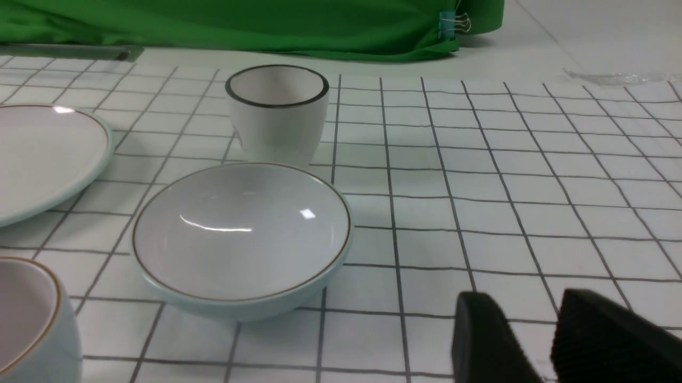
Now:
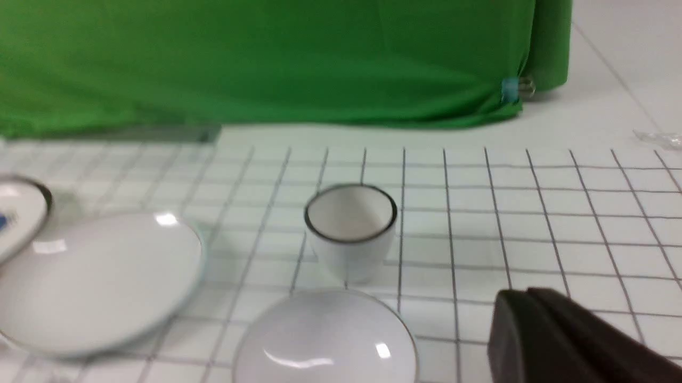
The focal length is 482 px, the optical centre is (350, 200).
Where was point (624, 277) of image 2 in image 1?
[561, 177]
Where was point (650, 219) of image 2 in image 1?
[582, 134]
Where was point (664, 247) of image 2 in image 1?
[596, 154]
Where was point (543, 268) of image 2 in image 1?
[480, 170]
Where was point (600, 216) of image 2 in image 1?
[534, 131]
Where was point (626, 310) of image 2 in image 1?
[565, 203]
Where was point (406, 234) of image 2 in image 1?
[340, 142]
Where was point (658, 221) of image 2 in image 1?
[589, 136]
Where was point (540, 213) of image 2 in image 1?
[475, 127]
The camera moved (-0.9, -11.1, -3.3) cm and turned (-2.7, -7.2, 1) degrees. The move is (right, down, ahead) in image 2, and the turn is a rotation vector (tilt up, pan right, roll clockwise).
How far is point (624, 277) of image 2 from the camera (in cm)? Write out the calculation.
In image 1: (561, 177)
Lens distortion: small
Without the rotation = (561, 177) rotated by (2.7, 7.2, -1) degrees = (638, 147)
Parallax in y = 147 − 277 = -130 px
Pixels from centre = 147 − 200 = -53 px
Depth = (focal length × move down − pixels from centre × move ahead) ÷ parallax = (482 × (-11.1) − (-53) × (-3.3)) ÷ (-130) = (-5350.2 − 174.9) ÷ (-130) = -5525.1 ÷ (-130) = 42.5 cm
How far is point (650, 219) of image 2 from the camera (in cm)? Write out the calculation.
In image 1: (582, 134)
Lens distortion: small
Without the rotation = (582, 134) rotated by (2.7, 7.2, -1) degrees = (663, 100)
Parallax in y = 100 − 219 = -119 px
Pixels from centre = 100 − 200 = -100 px
Depth = (focal length × move down − pixels from centre × move ahead) ÷ parallax = (482 × (-11.1) − (-100) × (-3.3)) ÷ (-119) = (-5350.2 − 330) ÷ (-119) = -5680.2 ÷ (-119) = 47.7 cm
